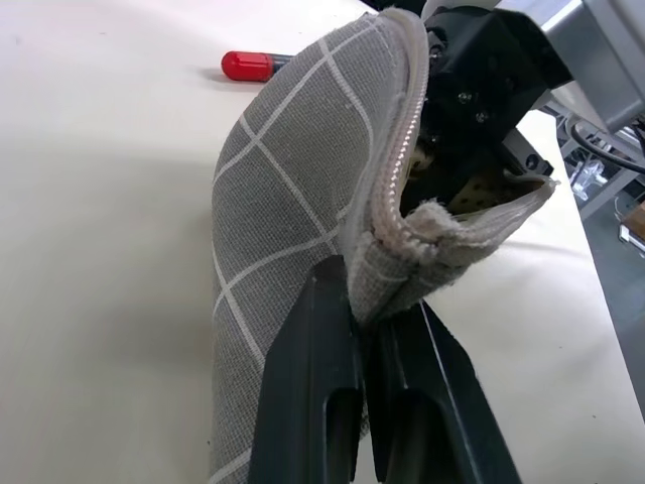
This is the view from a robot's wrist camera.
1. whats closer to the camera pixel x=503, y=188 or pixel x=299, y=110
pixel x=299, y=110
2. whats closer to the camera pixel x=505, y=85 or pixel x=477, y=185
pixel x=505, y=85
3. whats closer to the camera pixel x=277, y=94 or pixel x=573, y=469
pixel x=277, y=94
